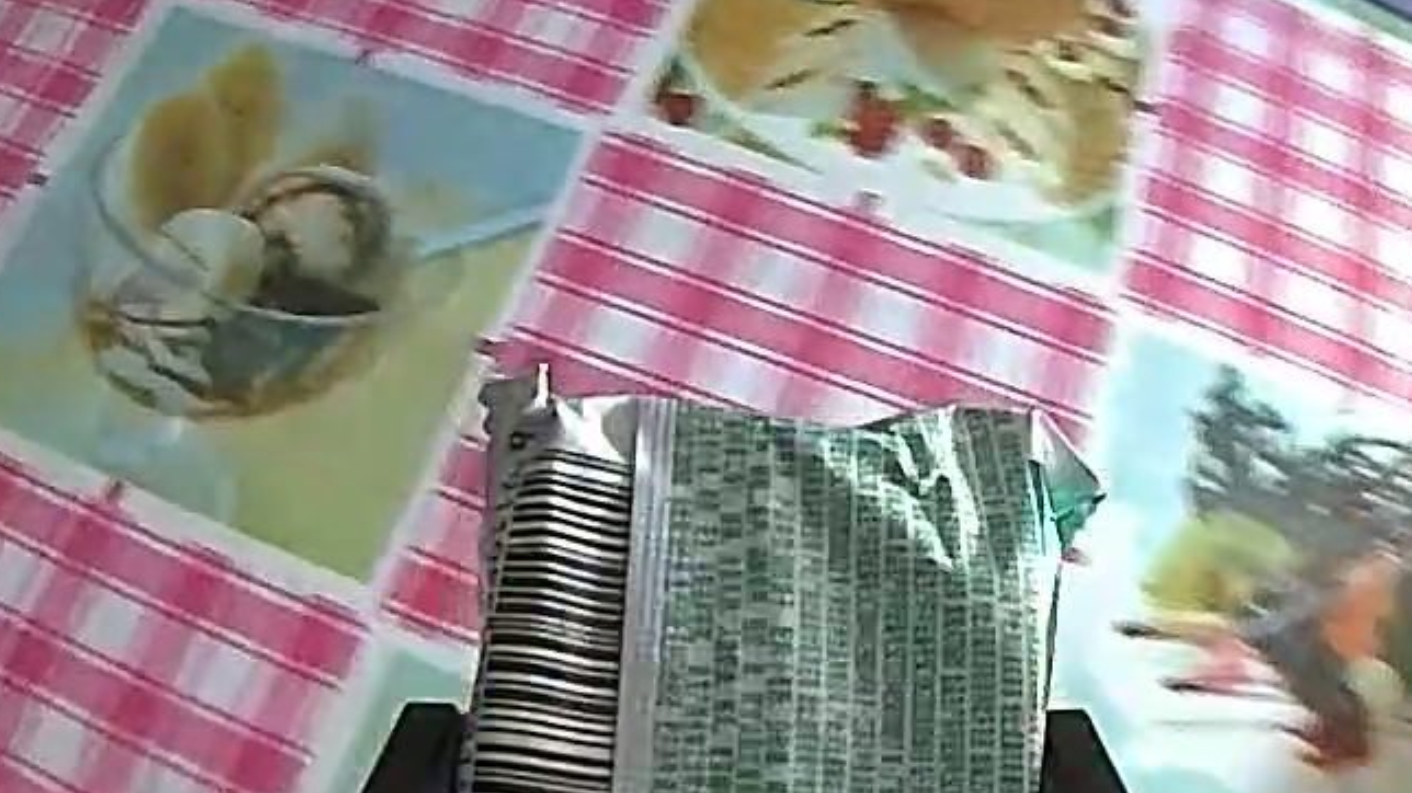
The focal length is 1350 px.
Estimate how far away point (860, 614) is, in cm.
11.1
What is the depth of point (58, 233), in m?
0.279
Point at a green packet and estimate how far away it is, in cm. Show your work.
Pixel: (761, 653)
Endpoints: (471, 737), (1036, 786)
Span in pixels = √((1036 - 471)² + (786 - 737)²) = 567 px
Real span ≈ 4.6 cm
Depth = focal length · real span / span in pixels = 1350 · 4.6 / 567 = 11.0 cm
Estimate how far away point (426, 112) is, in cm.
30.2
